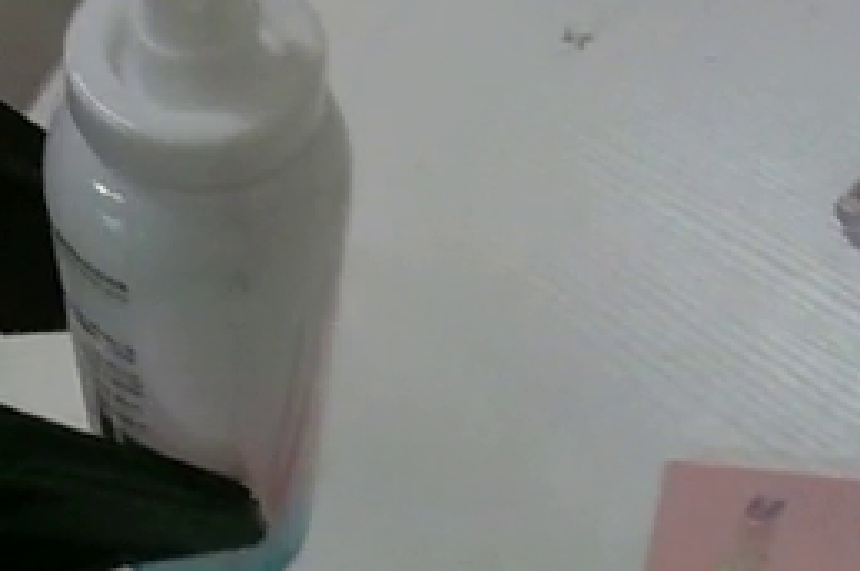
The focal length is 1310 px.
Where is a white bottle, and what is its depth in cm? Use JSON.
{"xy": [197, 151], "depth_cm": 16.3}
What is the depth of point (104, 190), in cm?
17.1
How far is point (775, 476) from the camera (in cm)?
45.5
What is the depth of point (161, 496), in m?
0.219
